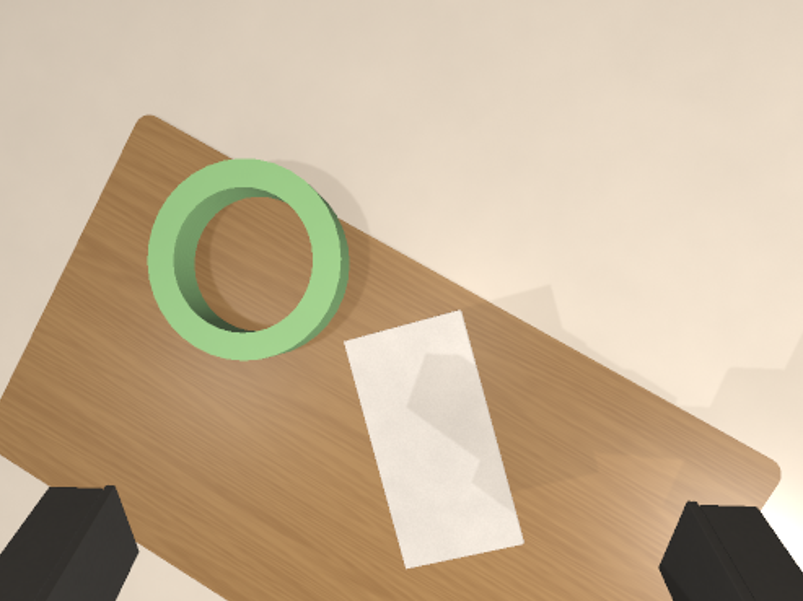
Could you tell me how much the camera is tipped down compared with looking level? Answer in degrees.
85 degrees.
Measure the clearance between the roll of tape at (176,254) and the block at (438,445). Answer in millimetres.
24 mm.
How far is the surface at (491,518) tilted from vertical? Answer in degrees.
90 degrees.
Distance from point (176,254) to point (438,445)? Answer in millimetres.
176 mm.
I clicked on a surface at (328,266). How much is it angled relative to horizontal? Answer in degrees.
0 degrees.
